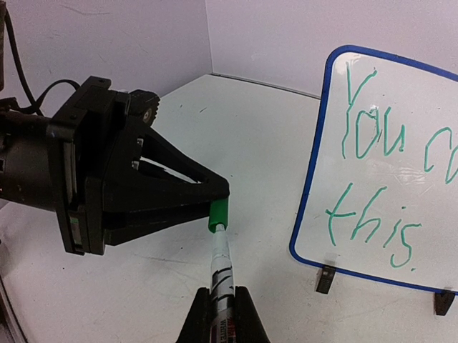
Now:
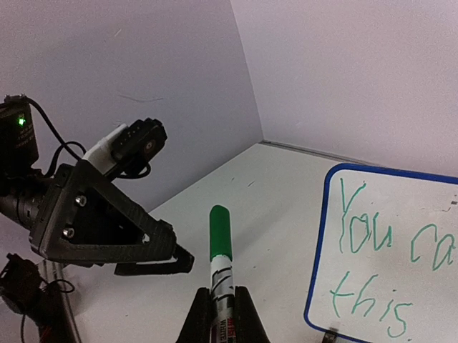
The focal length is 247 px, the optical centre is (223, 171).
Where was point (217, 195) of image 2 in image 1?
[163, 122]
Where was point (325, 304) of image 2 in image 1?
[319, 228]
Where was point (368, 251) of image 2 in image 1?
[377, 156]
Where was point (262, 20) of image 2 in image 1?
out of view
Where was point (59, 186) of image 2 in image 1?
moved
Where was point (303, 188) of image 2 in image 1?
[262, 115]
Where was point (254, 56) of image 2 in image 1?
out of view
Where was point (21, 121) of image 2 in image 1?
moved
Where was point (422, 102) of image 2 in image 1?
[392, 43]
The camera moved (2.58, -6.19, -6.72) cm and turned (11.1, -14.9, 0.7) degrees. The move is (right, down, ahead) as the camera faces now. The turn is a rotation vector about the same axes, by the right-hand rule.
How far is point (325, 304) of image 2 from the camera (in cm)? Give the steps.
In image 1: (319, 228)
Lens distortion: too large to triangulate
Depth by eye ≈ 24.2 cm
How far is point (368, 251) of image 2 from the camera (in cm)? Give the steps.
In image 1: (377, 156)
Lens distortion: too large to triangulate
Depth by eye ≈ 20.4 cm
